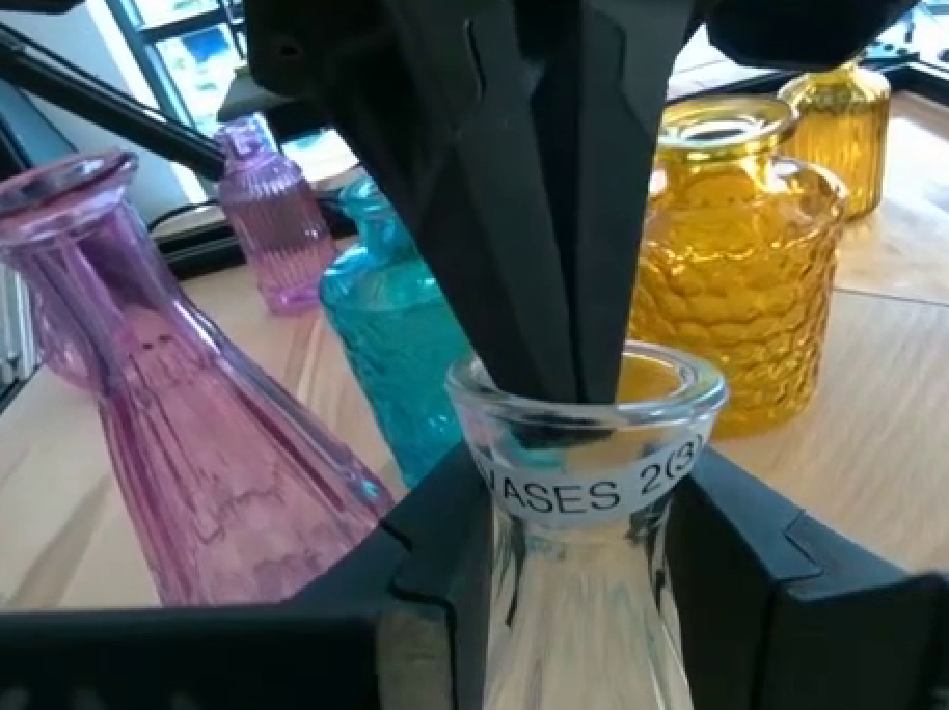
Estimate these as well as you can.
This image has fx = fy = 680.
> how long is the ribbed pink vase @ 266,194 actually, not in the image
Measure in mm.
Roughly 132 mm
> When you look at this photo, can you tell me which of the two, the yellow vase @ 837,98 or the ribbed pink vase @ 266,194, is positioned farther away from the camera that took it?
The ribbed pink vase
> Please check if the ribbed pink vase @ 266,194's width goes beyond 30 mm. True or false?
True
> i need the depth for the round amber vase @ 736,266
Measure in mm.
Roughly 190 mm
